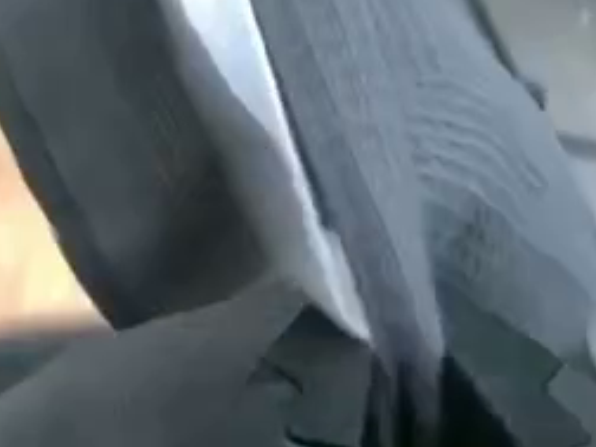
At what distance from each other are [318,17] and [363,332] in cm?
3.4

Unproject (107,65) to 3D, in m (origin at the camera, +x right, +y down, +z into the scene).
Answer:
(-0.029, -0.024, 0.114)

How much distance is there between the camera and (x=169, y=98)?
0.113 metres

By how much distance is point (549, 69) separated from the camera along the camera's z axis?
2.680 m

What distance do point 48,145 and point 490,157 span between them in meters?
0.067

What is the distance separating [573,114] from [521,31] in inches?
16.85

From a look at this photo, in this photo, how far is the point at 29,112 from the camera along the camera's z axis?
116 mm

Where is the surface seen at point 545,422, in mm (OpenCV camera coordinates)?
(20, 16, 64)

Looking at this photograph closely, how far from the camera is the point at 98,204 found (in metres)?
0.119

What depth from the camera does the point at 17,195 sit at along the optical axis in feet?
1.559

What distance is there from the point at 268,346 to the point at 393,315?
0.046 feet

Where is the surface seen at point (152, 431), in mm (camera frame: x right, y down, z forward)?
(-12, 17, 63)

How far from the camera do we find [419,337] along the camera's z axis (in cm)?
8.2

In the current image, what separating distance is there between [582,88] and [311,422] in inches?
113.08

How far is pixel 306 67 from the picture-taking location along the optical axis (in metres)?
0.083

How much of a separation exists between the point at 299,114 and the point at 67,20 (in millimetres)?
49

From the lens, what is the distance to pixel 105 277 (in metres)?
0.123

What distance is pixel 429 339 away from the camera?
81 mm
